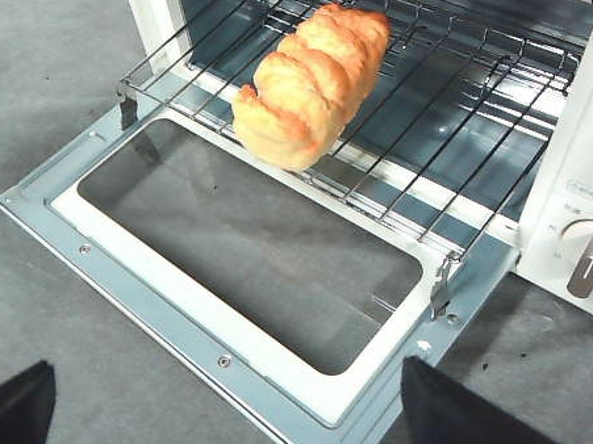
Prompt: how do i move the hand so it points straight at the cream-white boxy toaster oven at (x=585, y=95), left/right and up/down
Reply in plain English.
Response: To line the gripper up with the cream-white boxy toaster oven at (x=585, y=95), it should move 13.7 cm right and 4.0 cm up.

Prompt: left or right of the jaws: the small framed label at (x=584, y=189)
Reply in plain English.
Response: For alignment with the small framed label at (x=584, y=189), the direction of travel is right.

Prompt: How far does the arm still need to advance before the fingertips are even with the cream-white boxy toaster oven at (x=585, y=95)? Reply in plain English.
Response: In the gripper's forward direction, the gap from the tips to the cream-white boxy toaster oven at (x=585, y=95) measures 12.9 cm.

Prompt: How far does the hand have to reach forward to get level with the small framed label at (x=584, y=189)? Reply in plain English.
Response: The remaining forward travel before the fingers are even with the small framed label at (x=584, y=189) is 14.5 cm.

